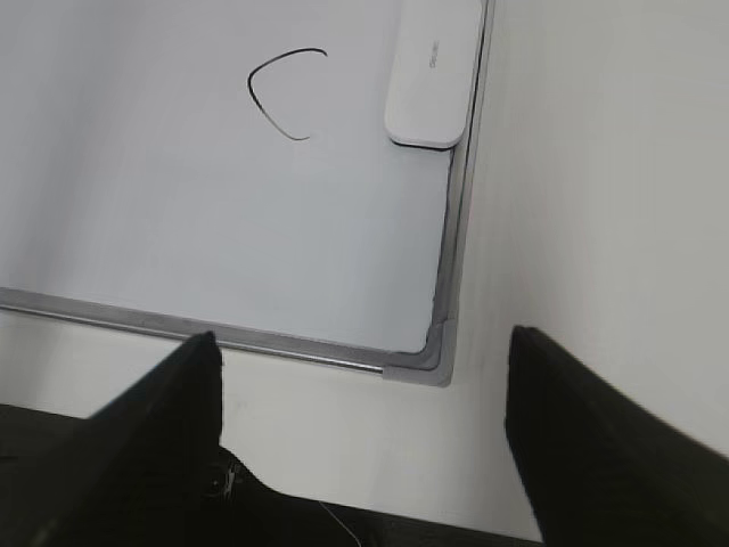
Prompt: Distance of the point at (328, 433) from the lens? Use a full sentence.
Response: The point at (328, 433) has a depth from the camera of 0.391 meters.

Prompt: is the point at (131, 94) behind the point at (395, 349) depth-wise
Response: Yep

Prompt: Under 0.7 meters from the camera, the point at (337, 483)?
Response: Yep

Prompt: Estimate the real-world distance between the point at (131, 94) and the point at (649, 150). Use a full sentence.
Response: Taking depth into account, the point at (131, 94) and the point at (649, 150) are 0.417 meters apart.

Prompt: how far between the point at (337, 483) and the point at (328, 433)
Use a full sentence.
Response: The distance of the point at (337, 483) from the point at (328, 433) is about 0.033 meters.

Prompt: Say the depth of the point at (114, 48). Use a full sentence.
Response: The point at (114, 48) appears at a camera distance of 0.480 meters.

